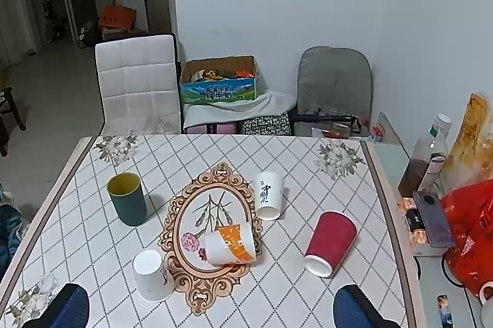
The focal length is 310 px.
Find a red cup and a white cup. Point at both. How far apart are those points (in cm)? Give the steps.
Red cup: pixel (334, 233), depth: about 58.6 cm
White cup: pixel (154, 281), depth: about 53.2 cm
Gap in the image plane: about 35.4 cm
Depth gap = 58.6 - 53.2 = 5.4 cm
Straight-line distance = sqrt(gap in the image plane^2 + depth gap^2) = sqrt(35.4^2 + 5.4^2) = 35.8 cm
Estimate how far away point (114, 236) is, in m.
0.683
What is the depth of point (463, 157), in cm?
54.9
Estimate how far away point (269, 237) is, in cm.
67.5
